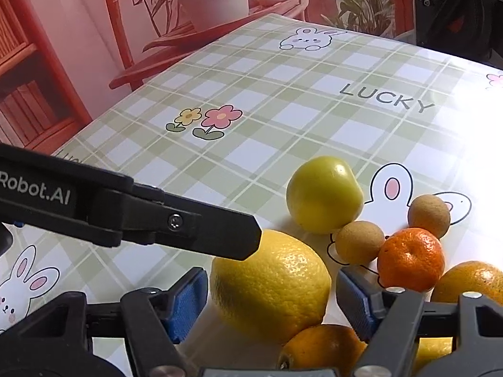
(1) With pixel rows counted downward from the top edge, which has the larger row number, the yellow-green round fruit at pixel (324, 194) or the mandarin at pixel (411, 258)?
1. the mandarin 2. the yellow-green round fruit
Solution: 1.
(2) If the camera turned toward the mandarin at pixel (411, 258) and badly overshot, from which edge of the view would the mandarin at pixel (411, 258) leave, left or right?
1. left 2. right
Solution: 1.
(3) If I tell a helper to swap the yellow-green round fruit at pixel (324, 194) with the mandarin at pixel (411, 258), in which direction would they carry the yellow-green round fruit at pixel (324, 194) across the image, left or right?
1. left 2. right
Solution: 2.
